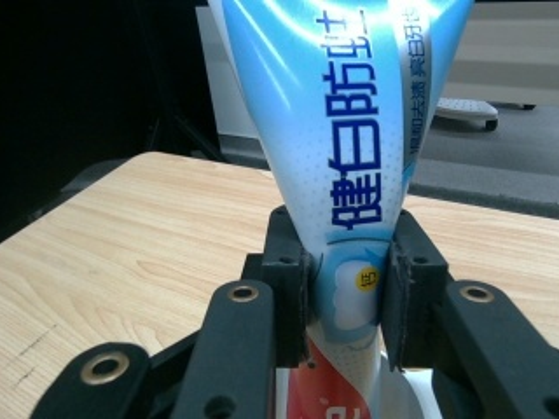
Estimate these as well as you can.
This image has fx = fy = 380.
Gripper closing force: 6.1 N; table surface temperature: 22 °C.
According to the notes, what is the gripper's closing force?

6.1 N

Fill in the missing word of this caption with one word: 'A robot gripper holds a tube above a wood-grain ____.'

Table

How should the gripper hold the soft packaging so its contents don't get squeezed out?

Gently, with light pressure

What's the distance to pixel (149, 306) from the camera position? [inches]

around 12.3 inches

Give me the range from the camera to the tube seen at (355, 131). [inches]

around 2.9 inches

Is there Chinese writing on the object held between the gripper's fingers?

Yes, there are Chinese characters printed on it.

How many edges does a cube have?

12 edges

